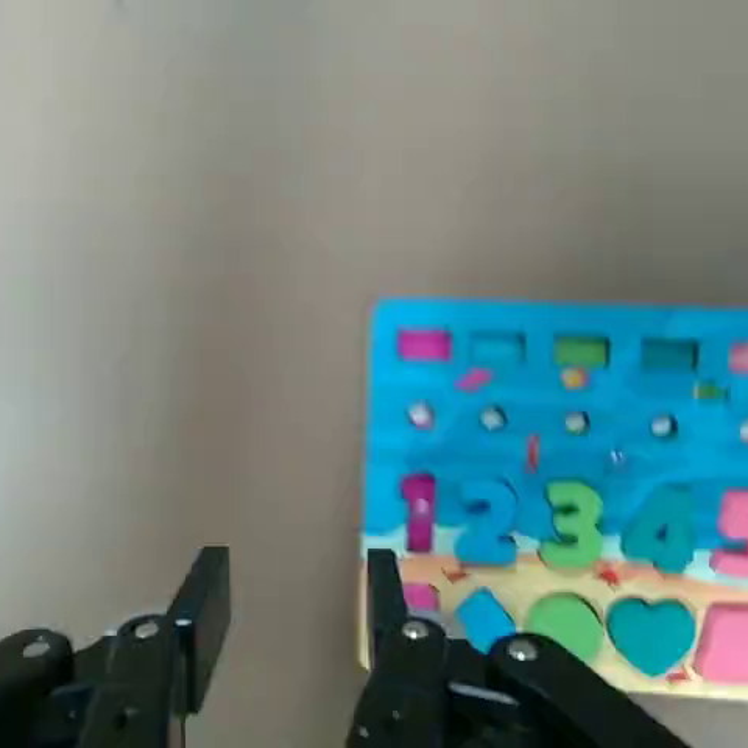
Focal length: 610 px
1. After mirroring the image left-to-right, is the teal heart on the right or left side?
left
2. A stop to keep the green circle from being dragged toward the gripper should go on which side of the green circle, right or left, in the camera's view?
left
